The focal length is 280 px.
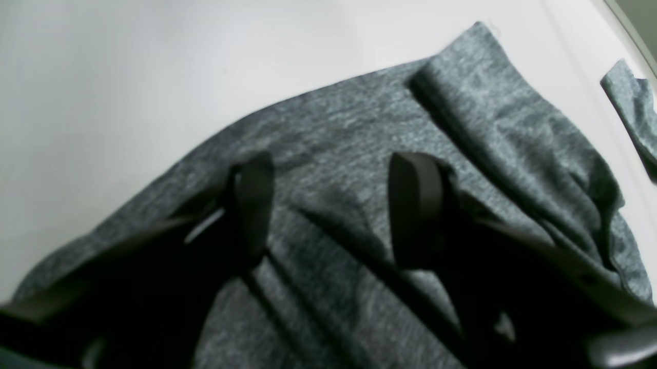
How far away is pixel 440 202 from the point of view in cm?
8.2
